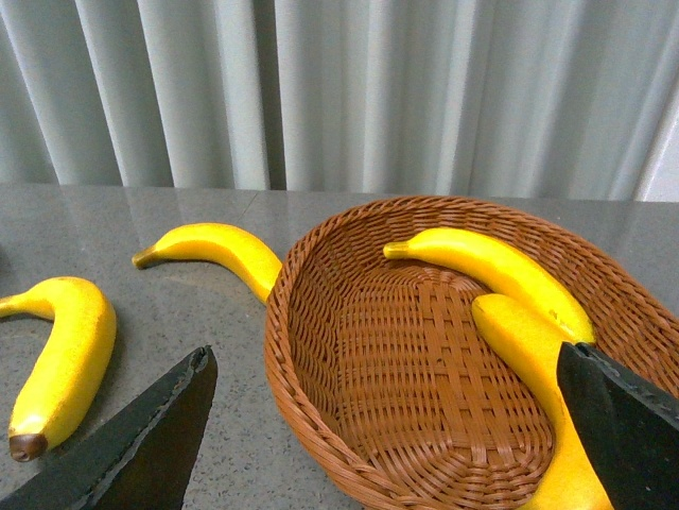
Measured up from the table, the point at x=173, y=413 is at 6.4 in.
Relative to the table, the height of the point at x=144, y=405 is 6.5 in.
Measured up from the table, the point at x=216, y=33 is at 8.2 in.
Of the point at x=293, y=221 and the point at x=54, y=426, the point at x=293, y=221 is lower.
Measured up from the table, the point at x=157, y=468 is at 6.2 in.
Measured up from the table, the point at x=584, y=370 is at 6.4 in.
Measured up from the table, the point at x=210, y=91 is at 5.1 in.
